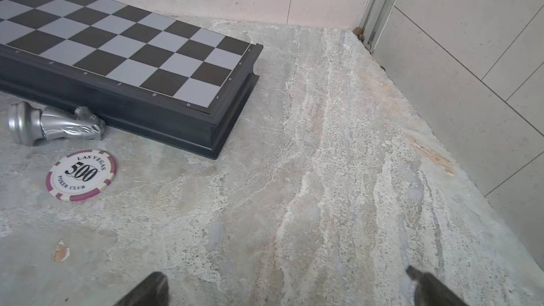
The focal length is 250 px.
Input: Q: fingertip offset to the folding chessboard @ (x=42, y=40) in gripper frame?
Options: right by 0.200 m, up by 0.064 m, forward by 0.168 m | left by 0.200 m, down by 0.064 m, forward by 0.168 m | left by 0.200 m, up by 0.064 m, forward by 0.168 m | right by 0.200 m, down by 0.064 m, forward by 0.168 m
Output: left by 0.200 m, up by 0.064 m, forward by 0.168 m
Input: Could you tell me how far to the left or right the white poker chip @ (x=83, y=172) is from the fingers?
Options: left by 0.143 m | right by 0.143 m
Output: left by 0.143 m
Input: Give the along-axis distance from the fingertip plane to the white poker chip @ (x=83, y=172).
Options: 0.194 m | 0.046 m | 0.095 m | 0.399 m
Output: 0.095 m
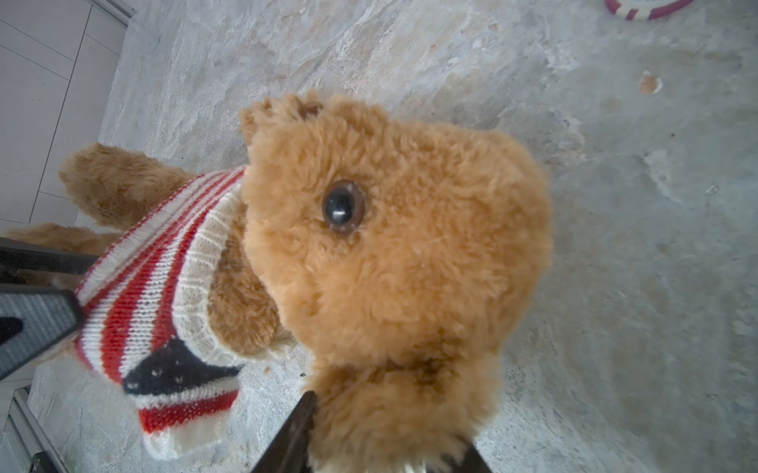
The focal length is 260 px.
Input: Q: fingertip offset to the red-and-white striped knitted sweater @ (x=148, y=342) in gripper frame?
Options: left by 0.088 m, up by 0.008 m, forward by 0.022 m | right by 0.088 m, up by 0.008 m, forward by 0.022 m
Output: left by 0.088 m, up by 0.008 m, forward by 0.022 m
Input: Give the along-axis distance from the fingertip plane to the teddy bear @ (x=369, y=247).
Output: 0.010 m
